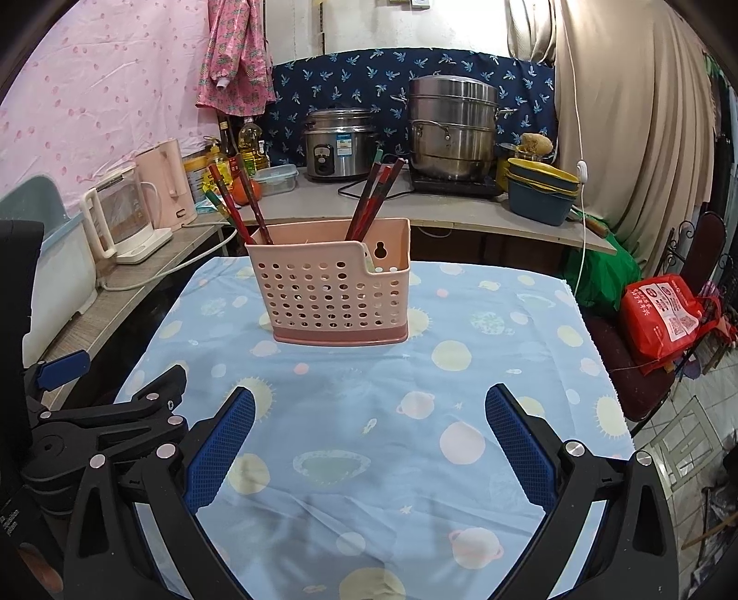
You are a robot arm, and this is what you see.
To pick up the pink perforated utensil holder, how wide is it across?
18.0 cm

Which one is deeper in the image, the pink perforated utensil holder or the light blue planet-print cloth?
The pink perforated utensil holder

